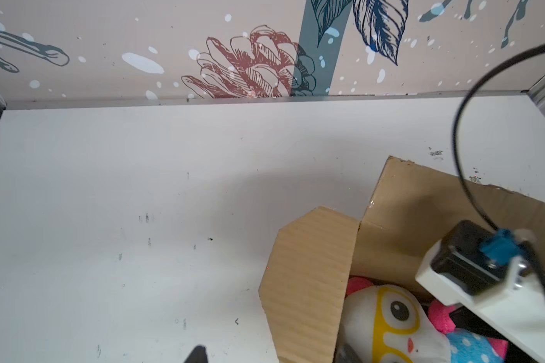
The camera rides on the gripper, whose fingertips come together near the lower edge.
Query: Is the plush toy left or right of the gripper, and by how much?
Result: Right by 0.146 m.
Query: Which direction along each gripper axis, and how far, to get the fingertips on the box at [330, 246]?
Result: Right by 0.052 m, down by 0.038 m and forward by 0.118 m.
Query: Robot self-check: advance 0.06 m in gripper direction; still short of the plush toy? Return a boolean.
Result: True
